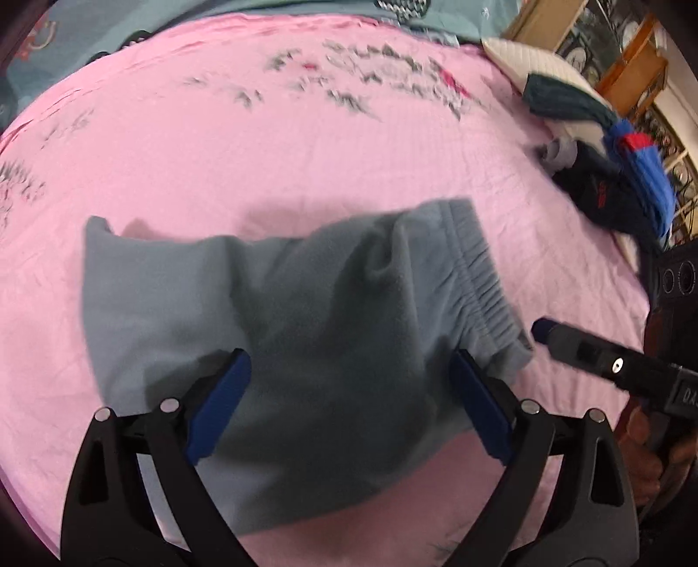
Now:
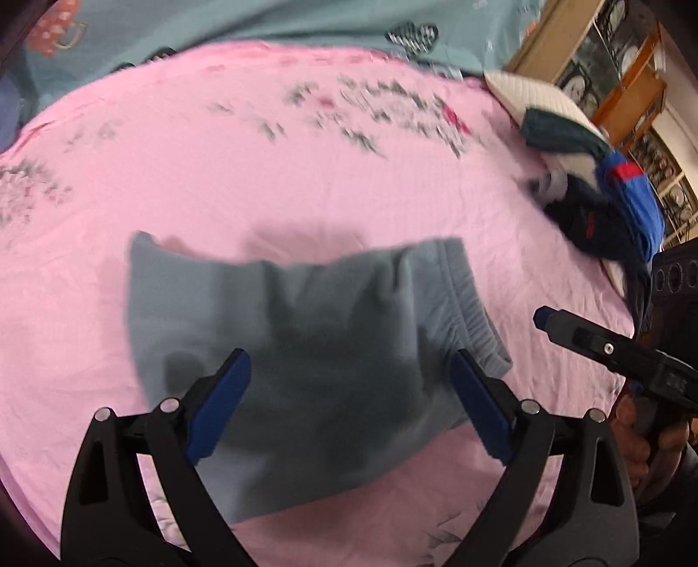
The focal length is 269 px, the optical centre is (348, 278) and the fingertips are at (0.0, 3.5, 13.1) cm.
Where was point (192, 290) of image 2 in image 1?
[146, 277]
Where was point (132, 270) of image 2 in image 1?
[85, 260]
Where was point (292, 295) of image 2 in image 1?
[260, 275]
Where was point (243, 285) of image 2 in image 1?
[201, 267]
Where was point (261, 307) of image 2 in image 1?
[225, 292]
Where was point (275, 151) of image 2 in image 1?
[252, 119]
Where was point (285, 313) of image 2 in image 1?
[252, 299]
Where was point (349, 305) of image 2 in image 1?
[331, 285]
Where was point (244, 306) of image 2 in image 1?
[204, 292]
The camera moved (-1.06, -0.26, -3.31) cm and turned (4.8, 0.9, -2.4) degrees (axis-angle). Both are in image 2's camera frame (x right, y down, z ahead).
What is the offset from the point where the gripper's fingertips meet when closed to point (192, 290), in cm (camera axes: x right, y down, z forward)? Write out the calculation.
Same point in image 1: (146, 277)
Lens distortion: too large to triangulate
Estimated depth ≈ 14.3 cm
Right of the camera ≈ -9.5 cm
Down from the camera ≈ 0.8 cm
Offset = (right, down, depth) - fingertips = (-9.5, 0.8, 14.3) - (0.0, 3.5, 13.1) = (-9.5, -2.7, 1.2) cm
Would closing now pinch that exact spot? no
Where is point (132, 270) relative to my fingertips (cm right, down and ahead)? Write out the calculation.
Same point in image 1: (85, 260)
Lens distortion: too large to triangulate
Estimated depth ≈ 13.4 cm
Right of the camera ≈ -14.1 cm
Down from the camera ≈ -0.5 cm
Offset = (right, down, depth) - fingertips = (-14.1, -0.5, 13.4) - (0.0, 3.5, 13.1) = (-14.1, -4.0, 0.3) cm
Would closing now pinch that exact spot? no
